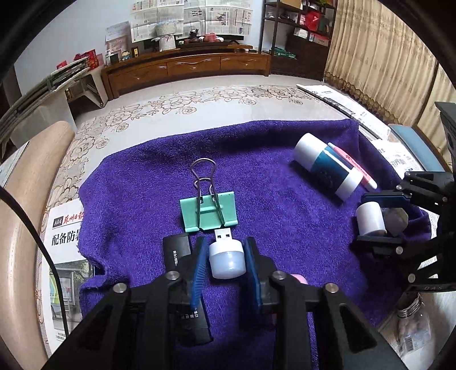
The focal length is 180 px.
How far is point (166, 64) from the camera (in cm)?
129.9
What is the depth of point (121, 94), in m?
1.358
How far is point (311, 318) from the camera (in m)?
0.092
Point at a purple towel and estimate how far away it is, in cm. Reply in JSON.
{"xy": [137, 182], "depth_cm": 14.6}
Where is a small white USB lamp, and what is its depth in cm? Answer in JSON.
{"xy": [227, 260], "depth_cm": 10.1}
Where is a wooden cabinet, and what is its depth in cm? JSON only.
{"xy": [188, 71], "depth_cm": 144.1}
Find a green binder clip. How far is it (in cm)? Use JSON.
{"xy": [209, 209], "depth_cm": 13.0}
